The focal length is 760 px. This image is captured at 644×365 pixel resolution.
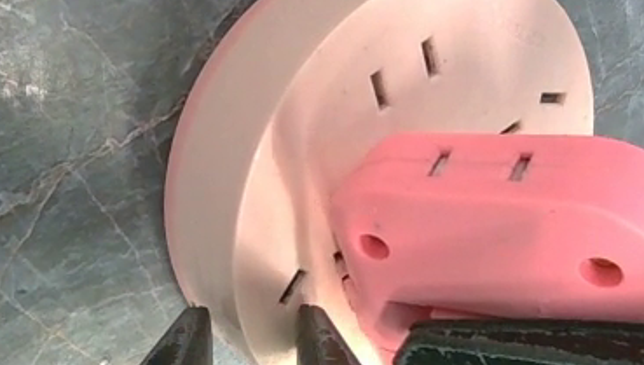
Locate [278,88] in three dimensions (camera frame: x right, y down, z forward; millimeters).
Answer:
(-8, -16, 130)

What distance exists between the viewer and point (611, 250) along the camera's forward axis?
10.5 cm

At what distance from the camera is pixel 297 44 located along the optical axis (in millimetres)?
133

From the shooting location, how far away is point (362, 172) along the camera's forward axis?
12.0 cm

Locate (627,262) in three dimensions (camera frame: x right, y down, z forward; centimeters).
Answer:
(4.1, 1.1, 10.5)

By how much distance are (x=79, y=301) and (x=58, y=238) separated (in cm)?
1.5

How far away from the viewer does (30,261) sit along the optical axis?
141mm

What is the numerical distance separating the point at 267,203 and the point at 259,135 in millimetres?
12

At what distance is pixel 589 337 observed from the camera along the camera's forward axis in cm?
11.1

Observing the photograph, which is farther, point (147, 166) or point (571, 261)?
point (147, 166)

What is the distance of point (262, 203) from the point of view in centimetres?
13.0

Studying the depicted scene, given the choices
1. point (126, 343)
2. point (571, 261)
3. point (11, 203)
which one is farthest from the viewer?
point (126, 343)

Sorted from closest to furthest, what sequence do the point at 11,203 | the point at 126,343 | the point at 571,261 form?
the point at 571,261 < the point at 11,203 < the point at 126,343

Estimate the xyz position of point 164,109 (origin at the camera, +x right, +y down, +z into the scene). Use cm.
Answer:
(-3.1, -1.4, 14.9)

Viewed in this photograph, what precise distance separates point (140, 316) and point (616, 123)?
0.538ft

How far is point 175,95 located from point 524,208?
0.07 m

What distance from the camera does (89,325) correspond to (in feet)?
0.50

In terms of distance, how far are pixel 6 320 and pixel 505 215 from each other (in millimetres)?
95

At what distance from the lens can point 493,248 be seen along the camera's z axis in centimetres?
11.3

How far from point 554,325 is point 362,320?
35mm

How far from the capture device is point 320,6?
13.9 cm

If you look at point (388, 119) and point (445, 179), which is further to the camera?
point (388, 119)

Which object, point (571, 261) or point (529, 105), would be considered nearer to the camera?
point (571, 261)
